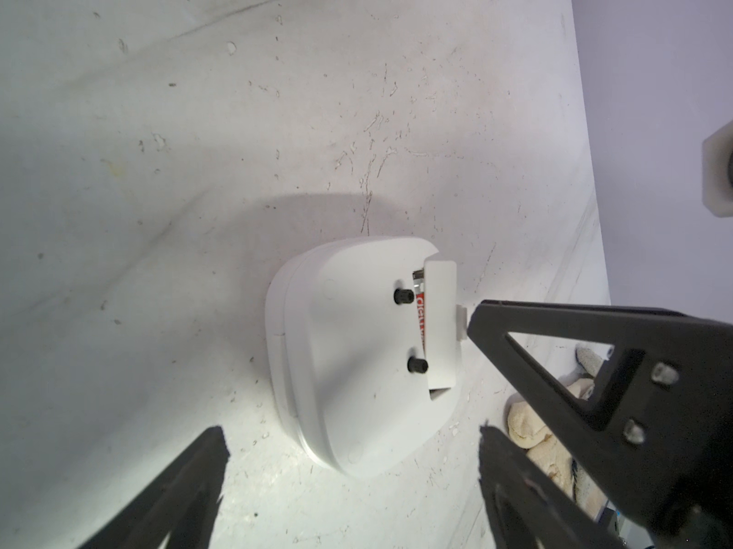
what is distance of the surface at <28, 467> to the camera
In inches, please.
roughly 3.5 in
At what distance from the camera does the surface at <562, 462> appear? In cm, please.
roughly 30.9 cm
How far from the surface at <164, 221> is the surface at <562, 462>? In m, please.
roughly 0.382 m
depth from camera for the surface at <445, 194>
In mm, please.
roughly 231 mm
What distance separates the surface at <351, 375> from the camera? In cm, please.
roughly 11.7 cm
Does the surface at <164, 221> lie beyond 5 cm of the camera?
yep
